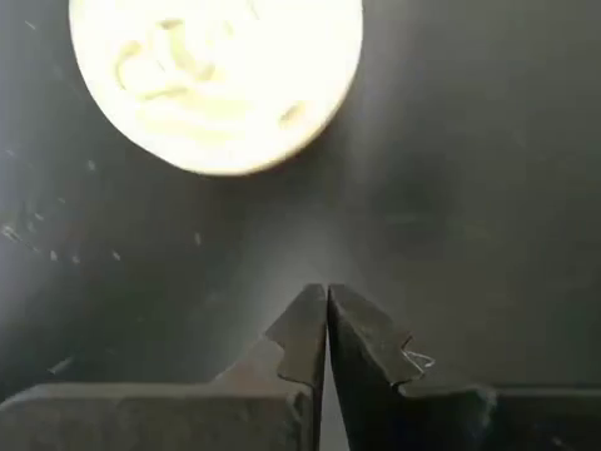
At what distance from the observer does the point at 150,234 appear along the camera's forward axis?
0.18m

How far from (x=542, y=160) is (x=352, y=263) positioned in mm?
91

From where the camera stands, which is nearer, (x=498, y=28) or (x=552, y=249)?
(x=498, y=28)

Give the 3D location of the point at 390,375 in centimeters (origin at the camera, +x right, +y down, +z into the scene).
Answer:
(1.3, 2.2, 6.1)

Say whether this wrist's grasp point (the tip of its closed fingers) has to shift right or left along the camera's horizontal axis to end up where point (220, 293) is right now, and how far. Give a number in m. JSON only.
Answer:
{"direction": "left", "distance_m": 0.044}

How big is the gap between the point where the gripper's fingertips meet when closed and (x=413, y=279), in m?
0.09

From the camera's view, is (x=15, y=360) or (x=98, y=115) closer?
(x=98, y=115)

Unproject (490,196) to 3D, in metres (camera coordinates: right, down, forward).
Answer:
(0.081, -0.013, 0.176)

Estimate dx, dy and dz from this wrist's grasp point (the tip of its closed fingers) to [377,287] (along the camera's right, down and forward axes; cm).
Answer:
(2.8, 0.8, 7.8)

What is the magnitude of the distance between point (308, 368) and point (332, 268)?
12.4cm

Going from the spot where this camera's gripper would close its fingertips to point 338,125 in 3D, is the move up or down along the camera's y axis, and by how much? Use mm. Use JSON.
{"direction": "up", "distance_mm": 62}

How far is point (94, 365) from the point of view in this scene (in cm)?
19.9

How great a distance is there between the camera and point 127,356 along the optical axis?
0.20 meters

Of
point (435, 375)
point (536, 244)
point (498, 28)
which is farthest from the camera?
point (536, 244)

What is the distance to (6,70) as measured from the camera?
0.547ft

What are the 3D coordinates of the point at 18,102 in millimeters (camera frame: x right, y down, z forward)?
(-121, -53, 170)

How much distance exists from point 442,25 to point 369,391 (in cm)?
14.8

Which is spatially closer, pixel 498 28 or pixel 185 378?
pixel 498 28

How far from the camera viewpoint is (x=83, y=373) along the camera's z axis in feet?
0.66

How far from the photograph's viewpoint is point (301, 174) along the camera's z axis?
17.5cm

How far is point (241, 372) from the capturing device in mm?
61

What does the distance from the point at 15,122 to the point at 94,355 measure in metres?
0.12

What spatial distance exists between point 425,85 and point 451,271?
8.1 cm

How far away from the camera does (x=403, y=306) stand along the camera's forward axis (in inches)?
7.44

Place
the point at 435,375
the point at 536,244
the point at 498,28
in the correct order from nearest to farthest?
1. the point at 435,375
2. the point at 498,28
3. the point at 536,244

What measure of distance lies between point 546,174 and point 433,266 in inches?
2.38

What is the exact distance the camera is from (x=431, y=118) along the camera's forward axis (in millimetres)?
169
